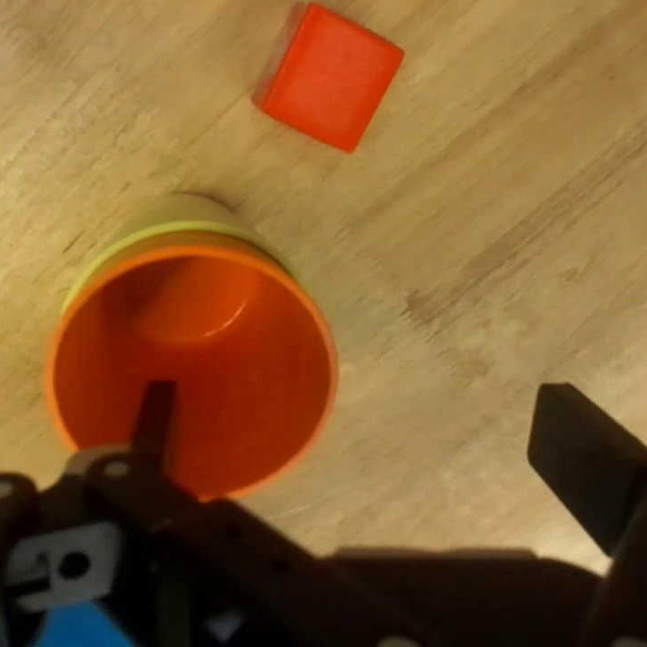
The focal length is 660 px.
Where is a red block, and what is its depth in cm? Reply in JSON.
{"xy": [323, 86], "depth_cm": 21.7}
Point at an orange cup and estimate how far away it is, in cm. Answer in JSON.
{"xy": [192, 313], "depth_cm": 25.5}
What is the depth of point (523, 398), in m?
0.312
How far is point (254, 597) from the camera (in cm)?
7.9
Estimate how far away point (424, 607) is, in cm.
8.5
